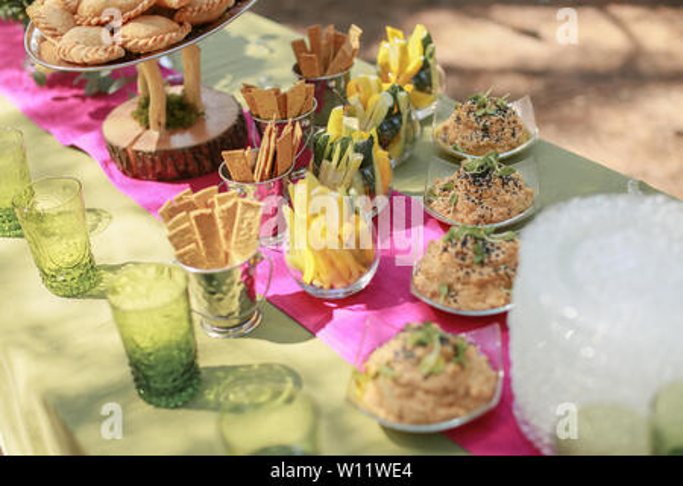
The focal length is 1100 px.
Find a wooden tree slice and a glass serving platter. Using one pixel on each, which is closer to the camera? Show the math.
Wooden tree slice: pixel (176, 142), depth: about 139.1 cm
Glass serving platter: pixel (486, 348), depth: about 106.4 cm
Comparison: 106.4 < 139.1
Closer to the camera: glass serving platter
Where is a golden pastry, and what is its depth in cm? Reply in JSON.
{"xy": [152, 34], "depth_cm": 125.4}
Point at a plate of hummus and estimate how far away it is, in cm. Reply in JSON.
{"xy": [430, 378], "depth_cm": 100.3}
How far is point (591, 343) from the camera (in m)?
0.916
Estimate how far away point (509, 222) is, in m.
1.220
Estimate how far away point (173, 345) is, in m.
1.056
